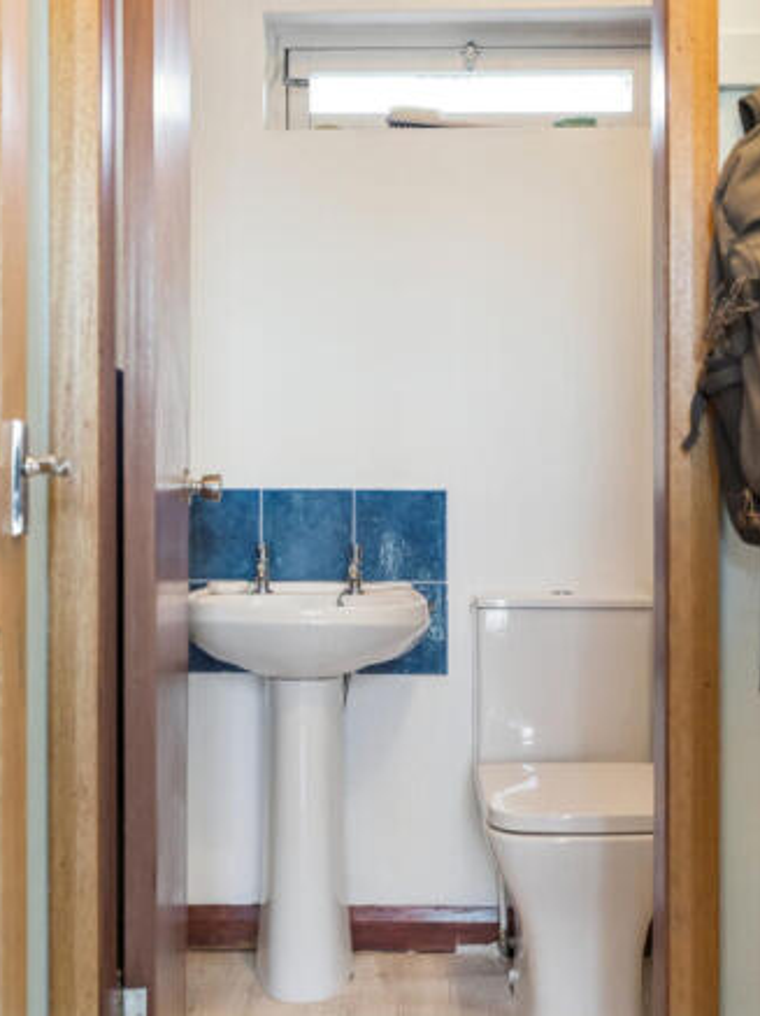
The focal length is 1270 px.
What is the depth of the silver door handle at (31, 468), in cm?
138.0
